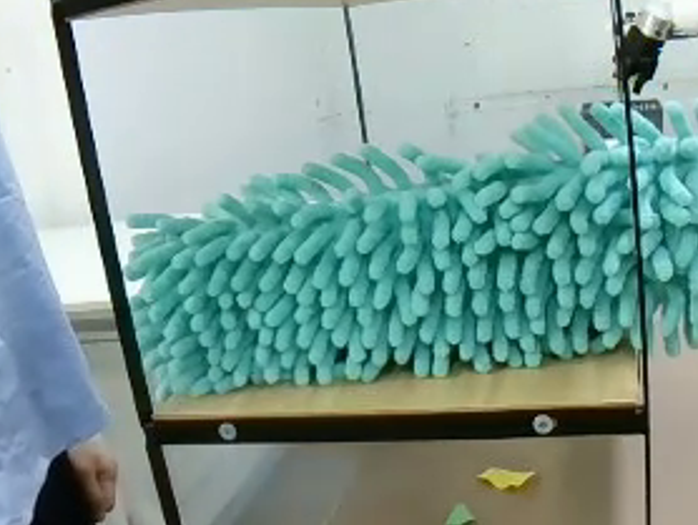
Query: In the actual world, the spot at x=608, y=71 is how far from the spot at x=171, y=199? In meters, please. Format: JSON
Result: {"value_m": 1.941}
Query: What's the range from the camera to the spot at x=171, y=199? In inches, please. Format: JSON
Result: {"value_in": 90.9}
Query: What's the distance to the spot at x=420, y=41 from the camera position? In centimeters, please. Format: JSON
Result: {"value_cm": 359.1}
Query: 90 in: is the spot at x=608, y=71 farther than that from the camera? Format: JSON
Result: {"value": true}
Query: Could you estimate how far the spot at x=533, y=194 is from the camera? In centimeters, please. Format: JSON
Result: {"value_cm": 35.2}
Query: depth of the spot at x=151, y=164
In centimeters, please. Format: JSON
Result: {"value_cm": 224.2}
